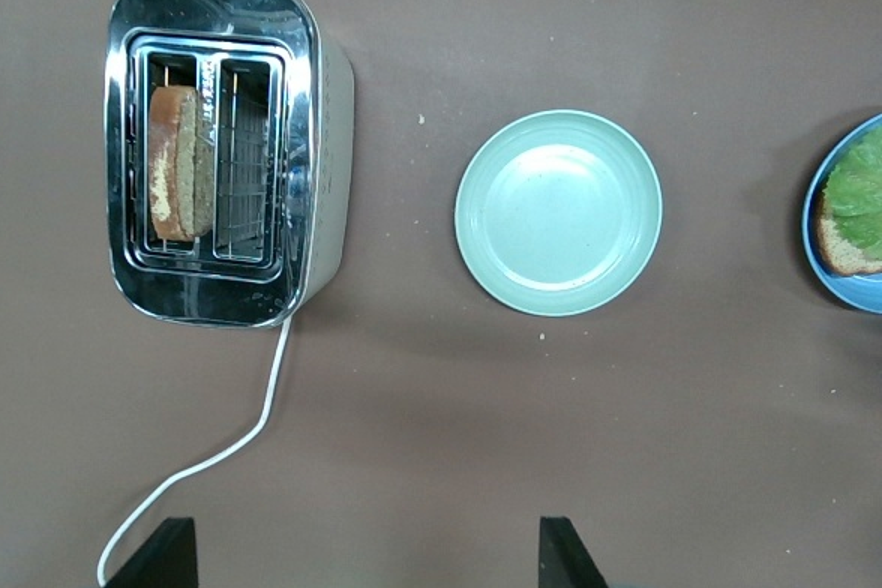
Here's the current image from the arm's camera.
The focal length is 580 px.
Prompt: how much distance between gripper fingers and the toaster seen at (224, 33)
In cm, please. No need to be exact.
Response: 35 cm.

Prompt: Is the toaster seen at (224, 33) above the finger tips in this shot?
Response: Yes.

